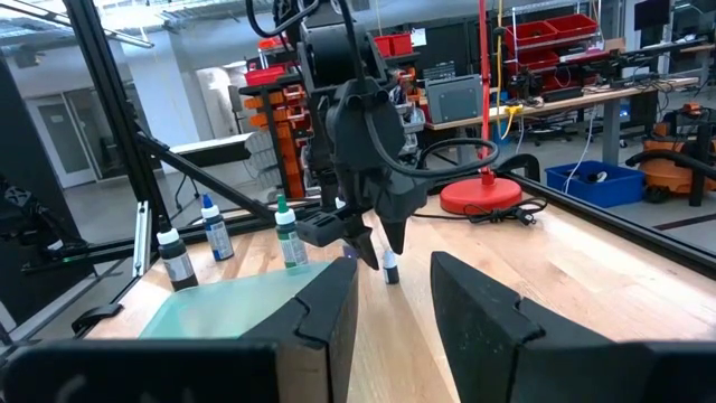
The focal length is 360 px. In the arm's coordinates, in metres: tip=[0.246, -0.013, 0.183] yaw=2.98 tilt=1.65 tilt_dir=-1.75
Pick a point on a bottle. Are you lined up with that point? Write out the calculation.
Bottle: pixel (389, 266)
Going straight down, the gripper lands: below the picture
Error right in the picture ~ -0.001 m
Error up in the picture ~ 0.317 m
Picture right, in the arm's axes = (cos(yaw), sin(yaw)) = (cos(2.98), sin(2.98)) = (-0.987, 0.161)
Picture up, in the arm's axes = (-sin(yaw), cos(yaw)) = (-0.161, -0.987)
Move = error right * picture right + error up * picture up = -0.001 * (-0.987, 0.161) + 0.317 * (-0.161, -0.987) = (-0.050, -0.313) m
New position = tip + move = (0.246, -0.013) + (-0.050, -0.313) = (0.196, -0.326) m
Length of the move = sqrt((-0.050)**2 + (-0.313)**2) = 0.317 m
Lined up (within 0.02 m)? 0.317 >= 0.02, so no
